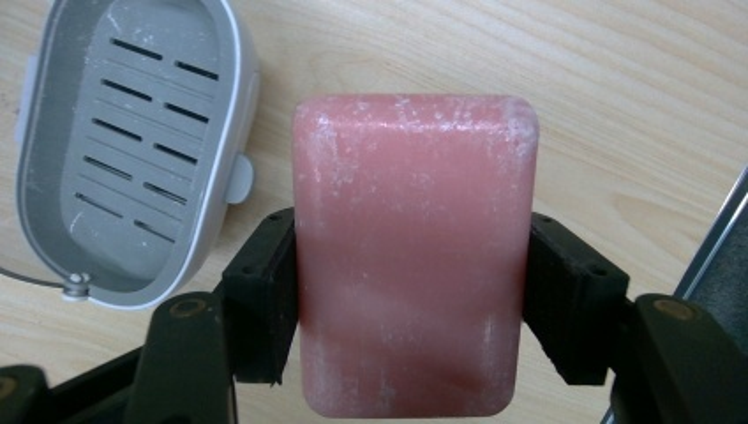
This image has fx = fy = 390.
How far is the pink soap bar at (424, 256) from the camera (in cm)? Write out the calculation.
True size ≈ 4.7 cm
Endpoints: (299, 256), (526, 256)
Size in pixels = 526 − 299 = 227 px
Depth = focal length × true size ÷ size in pixels = 390 × 4.7 ÷ 227 = 8.1 cm
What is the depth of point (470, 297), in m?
0.08
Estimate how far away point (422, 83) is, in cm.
18.6
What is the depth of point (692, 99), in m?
0.19
